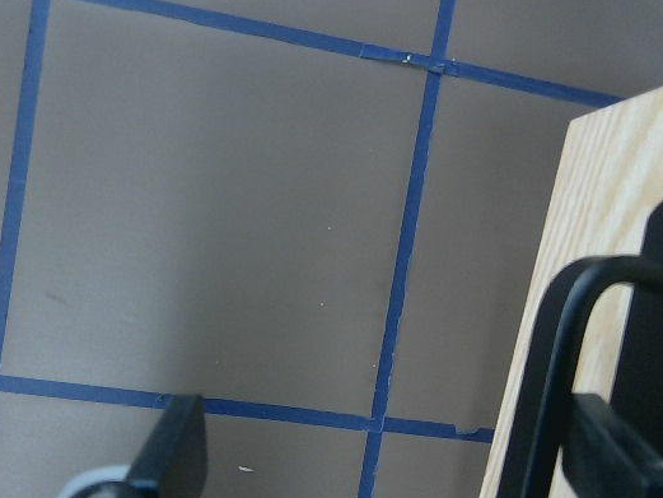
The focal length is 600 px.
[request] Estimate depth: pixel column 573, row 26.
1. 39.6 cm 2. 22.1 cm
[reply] 1. 39.6 cm
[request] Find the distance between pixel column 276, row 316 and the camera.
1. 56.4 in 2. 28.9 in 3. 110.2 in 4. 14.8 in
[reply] 4. 14.8 in
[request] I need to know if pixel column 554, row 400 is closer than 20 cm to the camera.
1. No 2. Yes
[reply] 2. Yes
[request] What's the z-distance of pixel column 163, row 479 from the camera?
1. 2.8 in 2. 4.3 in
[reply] 2. 4.3 in
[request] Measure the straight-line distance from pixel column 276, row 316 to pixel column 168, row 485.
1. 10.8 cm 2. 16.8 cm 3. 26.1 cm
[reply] 3. 26.1 cm
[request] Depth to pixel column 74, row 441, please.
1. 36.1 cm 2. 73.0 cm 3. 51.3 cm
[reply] 1. 36.1 cm
